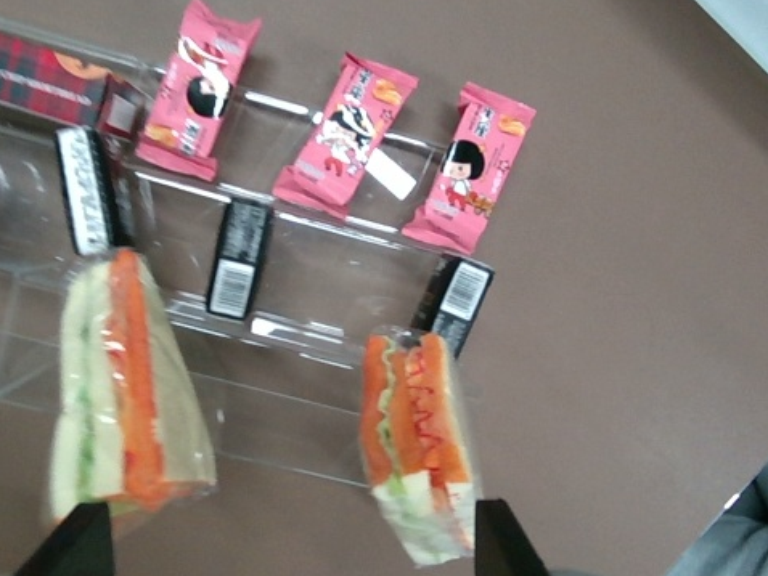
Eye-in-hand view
**Question:** In the camera's view, should the gripper head right or left to get from the paler sandwich to the black packets at (238,257)? Format: JSON
**Answer:** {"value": "right"}

**Question:** On which side should I place a label so it sits over the paler sandwich, left or right? Format: JSON
**Answer:** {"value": "left"}

**Question:** In a depth map coloured red for near and blue for far, would the pink snack packets at (341,135) be bluer than the paler sandwich? Format: JSON
**Answer:** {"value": "yes"}

**Question:** Scanning this photo from top to bottom, which of the paler sandwich or the black packets at (238,257) do you reach last? Format: JSON
**Answer:** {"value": "the paler sandwich"}

